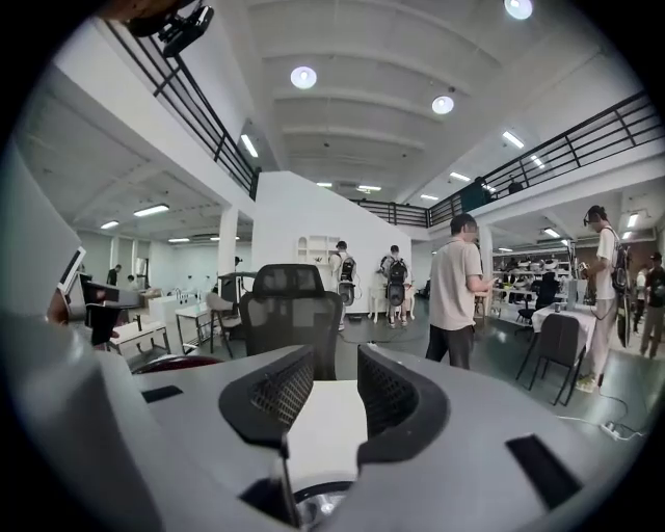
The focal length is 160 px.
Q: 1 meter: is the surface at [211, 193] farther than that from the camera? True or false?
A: true
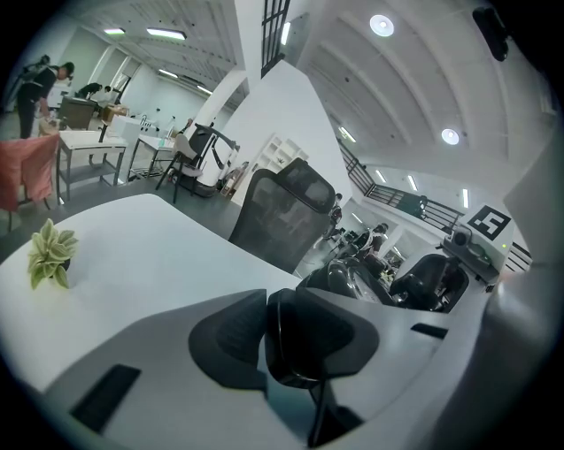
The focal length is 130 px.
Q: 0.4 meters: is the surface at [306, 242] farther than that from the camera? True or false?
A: true
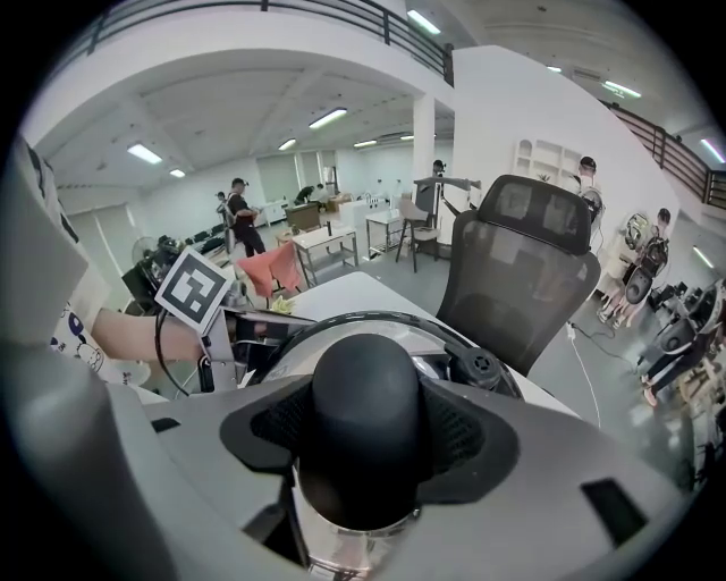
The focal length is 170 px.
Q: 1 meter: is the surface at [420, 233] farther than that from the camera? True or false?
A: true
